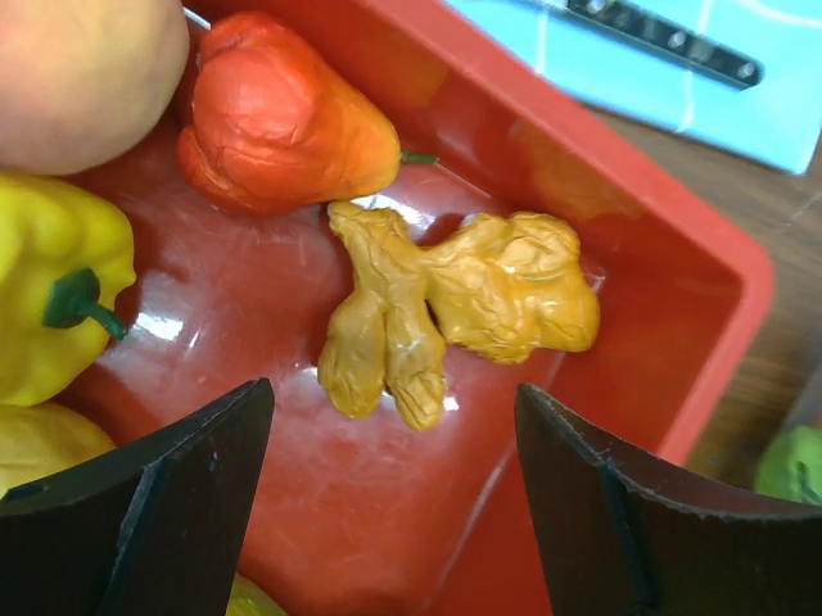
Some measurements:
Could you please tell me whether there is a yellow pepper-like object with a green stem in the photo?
Yes, there is a yellow pepper-like object with a green stem on the left.
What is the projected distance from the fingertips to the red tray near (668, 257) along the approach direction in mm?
~66 millimeters
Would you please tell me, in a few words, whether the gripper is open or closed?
The gripper is open.
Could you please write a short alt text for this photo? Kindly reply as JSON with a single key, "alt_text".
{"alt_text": "A wrist-camera view of black gripper fingers above a red bin holding a wrinkled golden-brown object and several toy fruits and vegetables."}
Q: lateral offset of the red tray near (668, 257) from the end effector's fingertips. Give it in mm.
right: 107 millimeters
